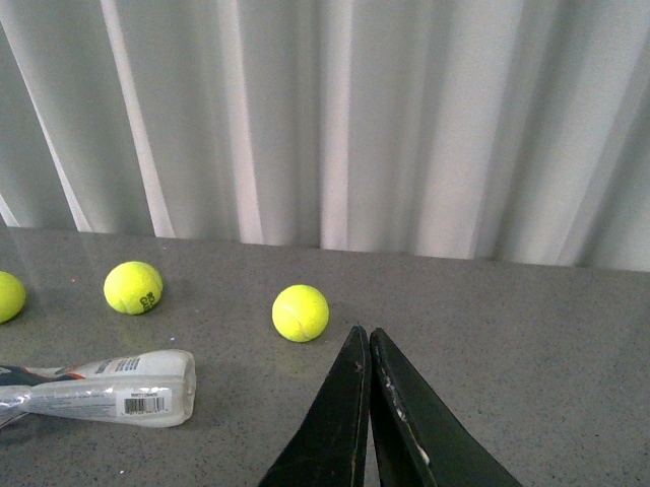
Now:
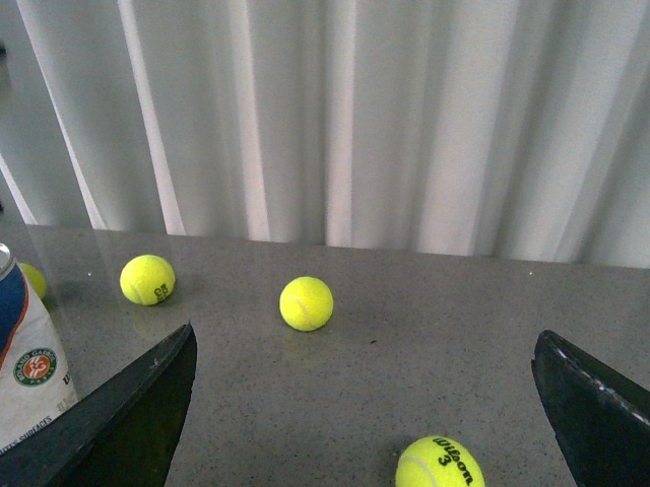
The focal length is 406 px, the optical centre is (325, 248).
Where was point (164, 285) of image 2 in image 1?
[150, 294]
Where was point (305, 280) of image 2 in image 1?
[298, 288]
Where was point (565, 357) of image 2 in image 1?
on the gripper
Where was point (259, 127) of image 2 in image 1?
[250, 126]
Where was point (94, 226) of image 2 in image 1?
[79, 229]
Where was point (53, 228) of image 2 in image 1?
[36, 231]
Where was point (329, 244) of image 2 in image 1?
[324, 247]
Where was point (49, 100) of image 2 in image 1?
[28, 97]
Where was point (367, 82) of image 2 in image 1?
[363, 79]
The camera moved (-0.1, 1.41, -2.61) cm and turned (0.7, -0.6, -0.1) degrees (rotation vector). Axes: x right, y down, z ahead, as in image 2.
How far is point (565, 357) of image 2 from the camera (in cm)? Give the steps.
Same point in image 1: it moves with the camera, so can't triangulate
Estimated depth ≈ 8.7 cm
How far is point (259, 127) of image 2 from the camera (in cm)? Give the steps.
Same point in image 1: (250, 126)
Lens distortion: small
Without the rotation = (250, 126) rotated by (-0.7, 0.6, 0.1) degrees = (255, 131)
Shift in x = 255 - 259 = -4 px, too small to triangulate
Estimated depth ≈ 61.0 cm
